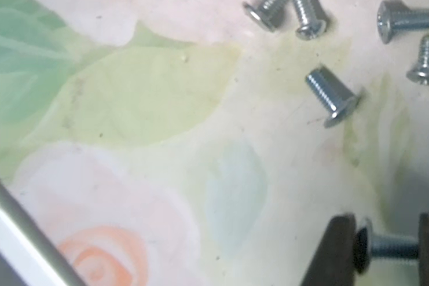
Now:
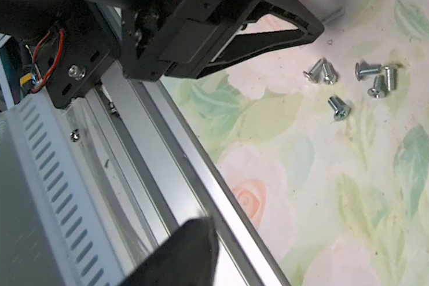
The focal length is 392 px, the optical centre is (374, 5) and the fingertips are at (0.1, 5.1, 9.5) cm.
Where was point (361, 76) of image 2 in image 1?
[392, 33]
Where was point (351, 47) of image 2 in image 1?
out of view
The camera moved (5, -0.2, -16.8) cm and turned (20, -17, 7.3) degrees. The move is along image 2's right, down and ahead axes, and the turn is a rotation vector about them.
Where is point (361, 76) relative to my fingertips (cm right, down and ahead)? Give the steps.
Same point in image 1: (392, 33)
Lens distortion: small
Corrected for the turn = (392, 33) rotated by (-20, 17, -7.3) degrees = (536, 177)
Disparity in x = 536 - 361 = 175 px
Pixels from centre = 536 - 374 = 162 px
Depth = (focal length · move right - pixels from centre · move ahead) / disparity = (392 · 5 - 162 · (-16.8)) / 175 = (1960 - (-2721.6)) / 175 = 4681.6 / 175 = 26.8 cm
Right of the camera ≈ -0.9 cm
Down from the camera ≈ 4.5 cm
From the fingertips = (right, down, depth) - fingertips = (-0.9, 4.5, 26.8) - (0.1, 5.1, 9.5) = (-1.0, -0.6, 17.3) cm
Would the fingertips close on that exact spot? no
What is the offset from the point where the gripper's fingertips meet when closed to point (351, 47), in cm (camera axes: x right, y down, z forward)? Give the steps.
Same point in image 1: out of view, so can't triangulate
Estimated depth ≈ 28.1 cm
Right of the camera = (x - centre x) · depth / focal length = (351 - 374) · 28.1 / 392 = -1.6 cm
Down from the camera = (y - centre y) · depth / focal length = (47 - 5) · 28.1 / 392 = 3.0 cm
From the fingertips = (right, down, depth) - fingertips = (-1.6, 3.0, 28.1) - (0.1, 5.1, 9.5) = (-1.7, -2.1, 18.6) cm
Would the fingertips close on that exact spot? no
